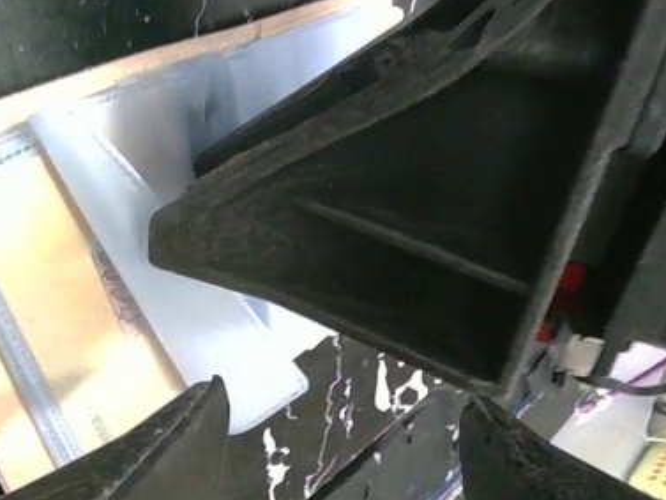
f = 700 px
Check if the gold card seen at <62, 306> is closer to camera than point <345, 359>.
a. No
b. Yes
b
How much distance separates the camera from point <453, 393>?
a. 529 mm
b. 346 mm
b
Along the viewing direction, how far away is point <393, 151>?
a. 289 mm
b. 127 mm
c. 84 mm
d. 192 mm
b
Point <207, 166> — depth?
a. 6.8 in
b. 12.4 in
a
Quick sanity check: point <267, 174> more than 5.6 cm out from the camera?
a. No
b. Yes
b
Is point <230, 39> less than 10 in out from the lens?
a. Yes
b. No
a
